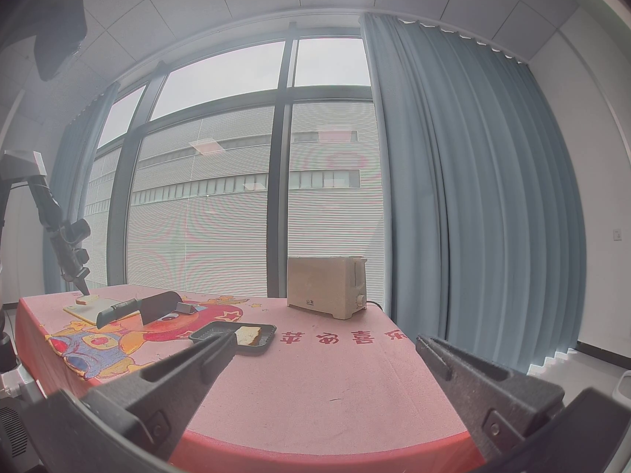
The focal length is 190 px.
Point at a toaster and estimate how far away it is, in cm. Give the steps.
Position in the image: (331, 286)
Opposite edges: (326, 257), (327, 313)
Size in the image = sqrt((327 - 326)^2 + (313 - 257)^2) = 56 px
Physical size ≈ 14.8 cm
Depth = focal length * physical size / size in the image = 190 * 14.8 / 56 = 50.2 cm
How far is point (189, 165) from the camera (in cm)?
110.2
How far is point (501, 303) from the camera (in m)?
0.828
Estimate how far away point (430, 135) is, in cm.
85.7
